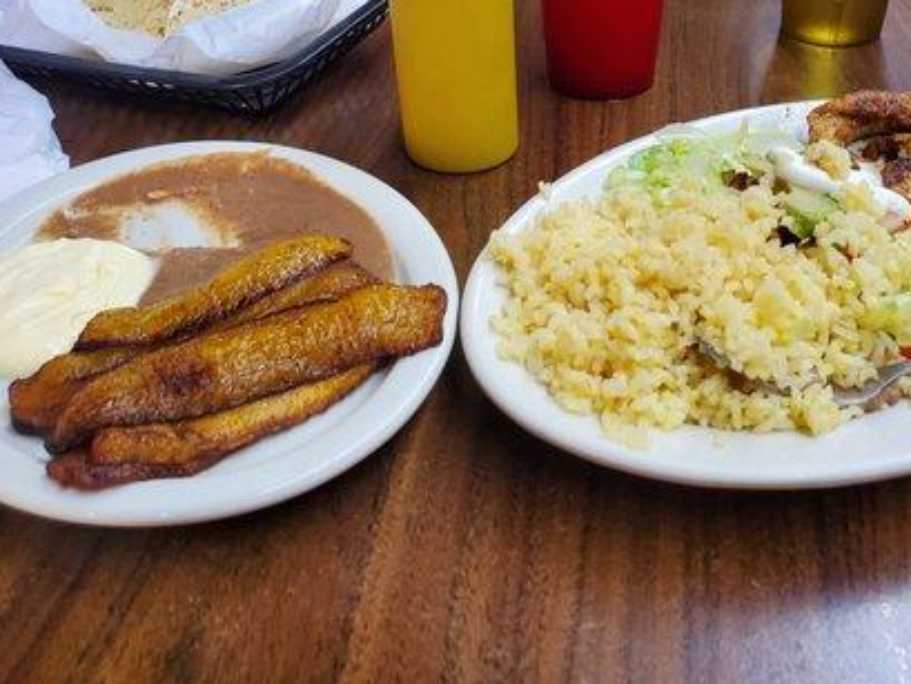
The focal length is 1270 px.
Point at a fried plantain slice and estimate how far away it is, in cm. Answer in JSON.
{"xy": [257, 362], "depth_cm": 45.6}
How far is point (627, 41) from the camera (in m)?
0.67
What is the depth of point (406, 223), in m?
0.53
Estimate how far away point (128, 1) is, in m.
0.72
